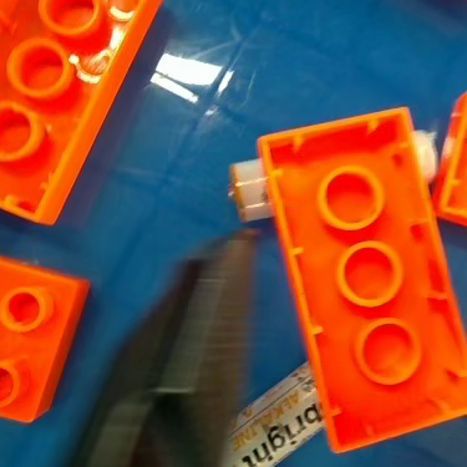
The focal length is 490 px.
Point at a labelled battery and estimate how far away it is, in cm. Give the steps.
Location: (270, 441)
Edges: (248, 406), (287, 455)
Size in the image = sqrt((287 - 248)^2 + (455 - 406)^2) = 63 px
Actual size: about 1.3 cm
Depth = focal length * actual size / size in the image = 490 * 1.3 / 63 = 10.1 cm
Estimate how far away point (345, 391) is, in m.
0.10
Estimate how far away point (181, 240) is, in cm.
11.5
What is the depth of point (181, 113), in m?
0.12
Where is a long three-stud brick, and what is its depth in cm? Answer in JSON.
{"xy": [372, 273], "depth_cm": 10.0}
